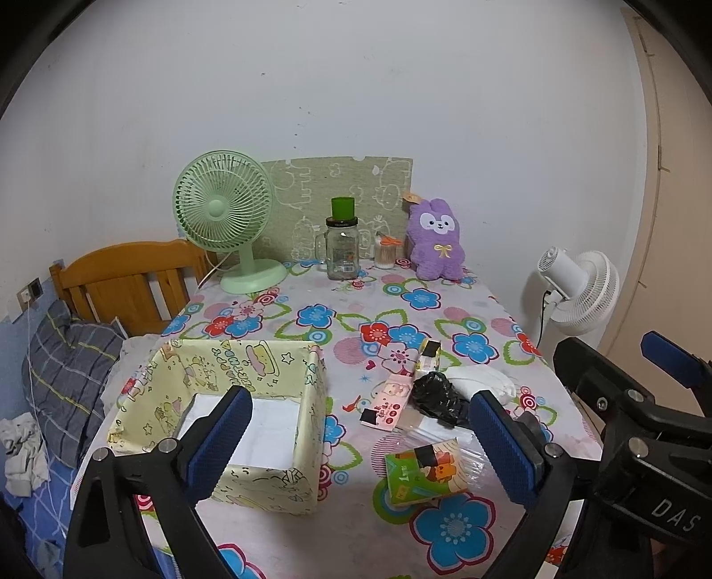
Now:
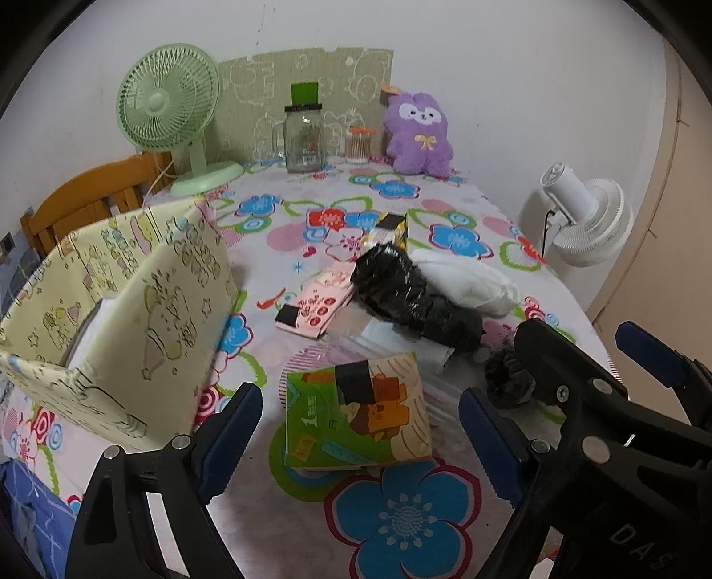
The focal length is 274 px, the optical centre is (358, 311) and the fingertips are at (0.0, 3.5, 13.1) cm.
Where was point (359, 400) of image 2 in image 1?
[430, 465]
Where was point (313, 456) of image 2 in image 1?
[408, 495]
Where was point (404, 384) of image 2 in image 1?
[452, 455]
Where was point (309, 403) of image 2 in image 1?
[402, 469]
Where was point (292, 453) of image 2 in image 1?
[395, 496]
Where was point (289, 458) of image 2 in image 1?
[393, 500]
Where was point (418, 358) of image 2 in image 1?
[457, 440]
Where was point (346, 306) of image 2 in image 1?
[405, 408]
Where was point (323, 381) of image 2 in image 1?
[408, 457]
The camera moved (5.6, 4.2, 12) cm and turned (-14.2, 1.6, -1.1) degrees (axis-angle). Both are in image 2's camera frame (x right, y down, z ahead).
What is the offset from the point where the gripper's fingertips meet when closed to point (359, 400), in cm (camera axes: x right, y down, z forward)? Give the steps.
Same point in image 1: (430, 465)
Lens distortion: too large to triangulate
Depth by eye ~ 12.5 cm
Right of the camera = (x - centre x) * depth / focal length = (359 - 358) * 12.5 / 274 = 0.0 cm
Down from the camera = (y - centre y) * depth / focal length = (400 - 311) * 12.5 / 274 = 4.1 cm
Offset = (right, down, depth) - fingertips = (0.0, 4.1, 12.5) - (0.0, 3.5, 13.1) = (0.0, 0.6, -0.6) cm
Is that point where the fingertips would close? yes
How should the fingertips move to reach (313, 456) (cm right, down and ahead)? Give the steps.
Same point in image 1: (408, 495)
Lens distortion: too large to triangulate
Depth by eye ~ 11.5 cm
Right of the camera ~ -2.1 cm
Down from the camera ~ 6.8 cm
Offset = (right, down, depth) - fingertips = (-2.1, 6.8, 11.5) - (0.0, 3.5, 13.1) = (-2.1, 3.3, -1.6) cm
Is that point where the fingertips would close? no
